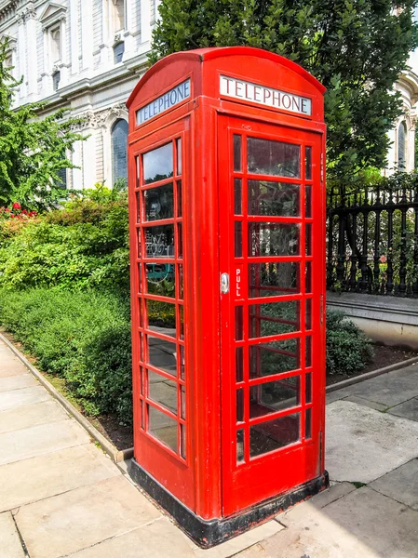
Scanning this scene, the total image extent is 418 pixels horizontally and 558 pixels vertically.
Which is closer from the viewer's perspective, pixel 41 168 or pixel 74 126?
pixel 41 168

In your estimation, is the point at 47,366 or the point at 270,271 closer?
the point at 270,271

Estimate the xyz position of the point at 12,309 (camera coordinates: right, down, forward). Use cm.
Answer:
(-374, 58, 870)

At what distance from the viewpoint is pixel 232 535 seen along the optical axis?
8.98 feet

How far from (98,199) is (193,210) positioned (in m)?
13.6

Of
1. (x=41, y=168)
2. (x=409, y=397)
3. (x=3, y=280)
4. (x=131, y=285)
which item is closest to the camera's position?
(x=131, y=285)

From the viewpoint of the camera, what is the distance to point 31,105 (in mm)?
18656

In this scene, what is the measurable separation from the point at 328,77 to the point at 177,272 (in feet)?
17.2

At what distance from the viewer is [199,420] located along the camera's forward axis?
8.79 ft

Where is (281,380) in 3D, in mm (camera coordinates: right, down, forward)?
(482, 677, 3037)

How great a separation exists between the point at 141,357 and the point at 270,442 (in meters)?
1.07

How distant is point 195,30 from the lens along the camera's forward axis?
6.52 m

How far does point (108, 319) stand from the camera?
21.3 ft

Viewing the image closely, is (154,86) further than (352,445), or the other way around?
(352,445)

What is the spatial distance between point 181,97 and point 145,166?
565 millimetres

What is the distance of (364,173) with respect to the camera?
7684mm

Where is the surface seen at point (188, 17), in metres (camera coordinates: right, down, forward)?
(-0.29, -3.72, 6.50)

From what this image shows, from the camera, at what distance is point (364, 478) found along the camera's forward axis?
11.1ft

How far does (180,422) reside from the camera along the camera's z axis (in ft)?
9.41

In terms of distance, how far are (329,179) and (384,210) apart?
3.92ft

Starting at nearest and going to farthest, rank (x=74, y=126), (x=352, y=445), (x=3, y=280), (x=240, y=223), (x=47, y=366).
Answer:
1. (x=240, y=223)
2. (x=352, y=445)
3. (x=47, y=366)
4. (x=3, y=280)
5. (x=74, y=126)

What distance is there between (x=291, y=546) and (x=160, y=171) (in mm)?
2376

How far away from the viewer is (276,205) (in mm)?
2912
